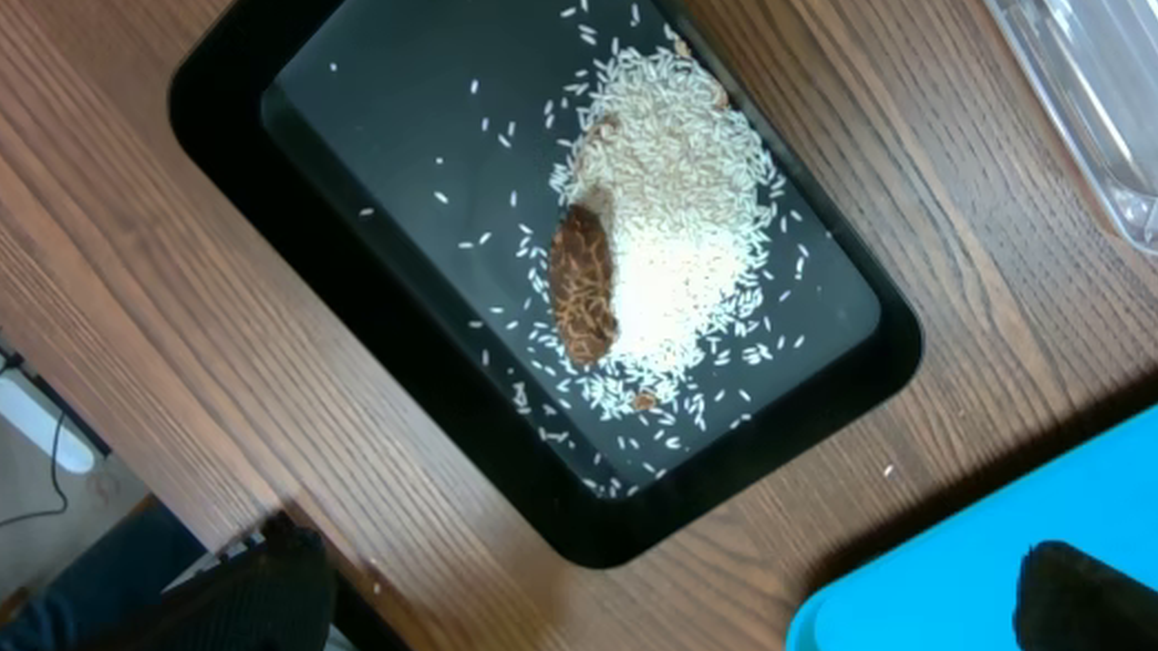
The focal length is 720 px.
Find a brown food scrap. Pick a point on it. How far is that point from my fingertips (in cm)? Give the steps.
Where the fingertips would meet: pixel (671, 569), depth ~ 9.5 cm
Brown food scrap: pixel (579, 257), depth ~ 29.1 cm
Forward = object depth - fingertip depth = 29.1 - 9.5 = 19.6 cm
Right of the fingertips ~ -3.9 cm
Down from the fingertips ~ -5.7 cm
Straight-line distance = sqrt(forward**2 + right**2 + down**2) = sqrt(19.6**2 + (-3.9)**2 + (-5.7)**2) = 20.8 cm
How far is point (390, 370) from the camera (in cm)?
31.3
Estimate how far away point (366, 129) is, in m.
0.30
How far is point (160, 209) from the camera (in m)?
0.33
